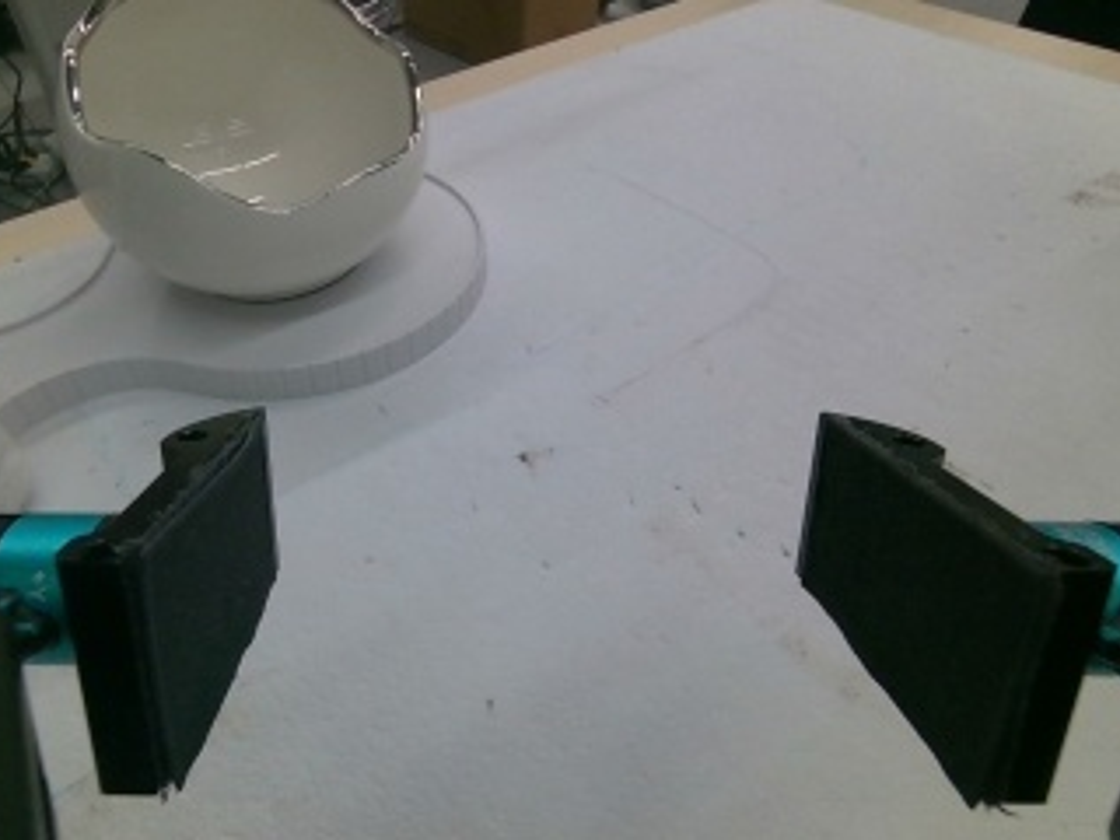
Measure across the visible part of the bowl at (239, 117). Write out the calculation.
Physical span ≈ 12.3 cm
Edge pixels: (64, 150), (421, 150)
Span in pixels = 421 - 64 = 357 px
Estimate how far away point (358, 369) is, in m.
0.287
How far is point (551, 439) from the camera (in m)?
0.269
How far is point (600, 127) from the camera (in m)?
0.448
